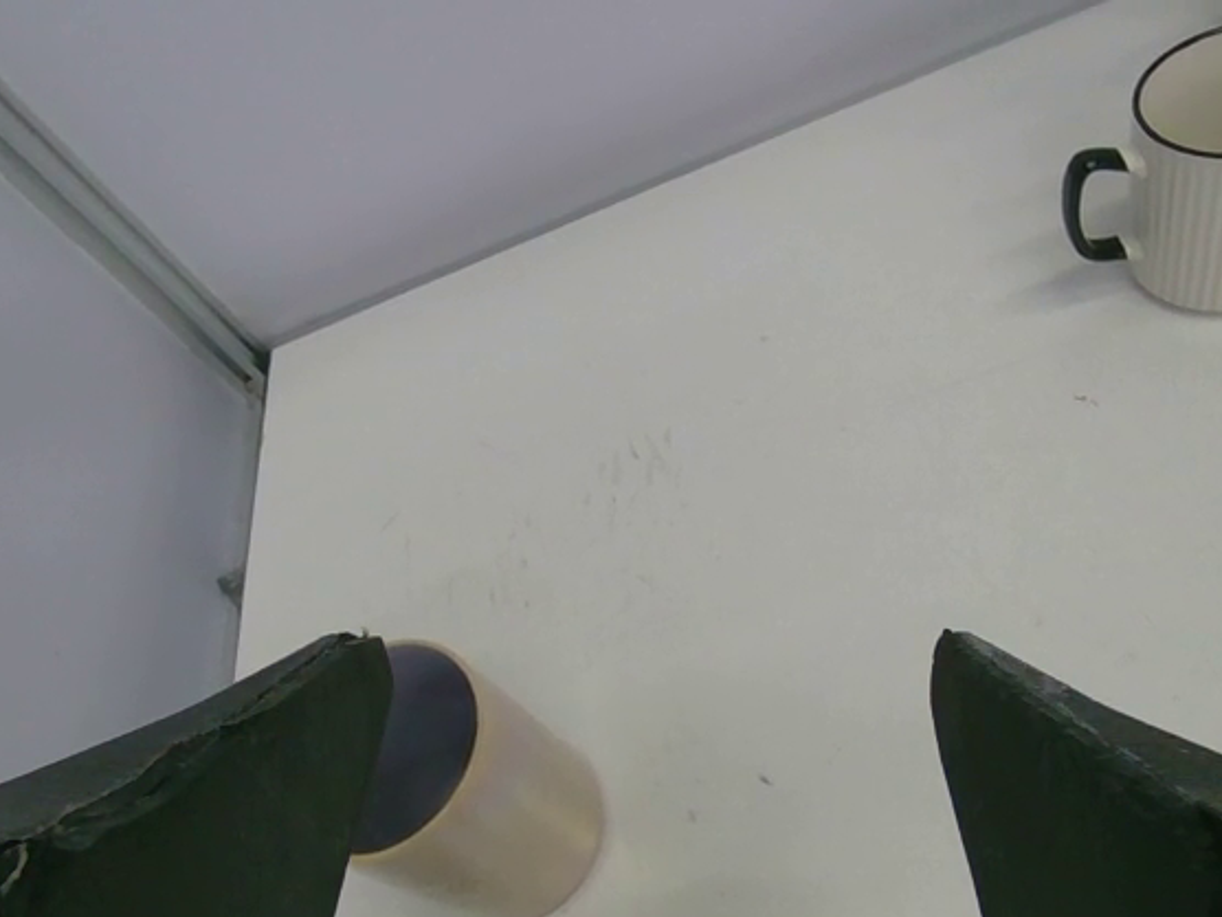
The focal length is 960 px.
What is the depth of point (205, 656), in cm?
65.1
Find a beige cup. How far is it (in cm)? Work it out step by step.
Location: (478, 830)
Endpoints: (433, 896), (512, 700)
Span in the image = √((512 - 433)² + (896 - 700)²) = 211 px
Real span ≈ 8.1 cm
Depth = focal length · real span / span in the image = 960 · 8.1 / 211 = 36.9 cm
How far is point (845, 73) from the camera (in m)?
0.652
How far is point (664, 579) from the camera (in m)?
0.499
